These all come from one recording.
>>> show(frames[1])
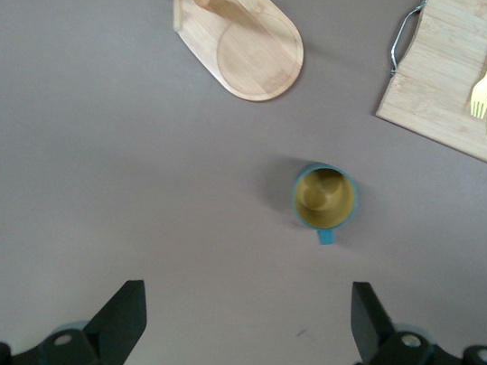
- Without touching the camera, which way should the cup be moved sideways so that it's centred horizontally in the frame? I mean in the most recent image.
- Left
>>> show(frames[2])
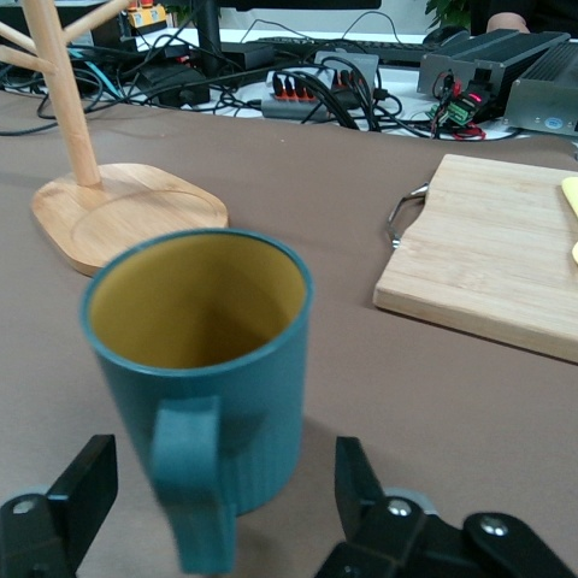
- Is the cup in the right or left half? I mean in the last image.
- Left
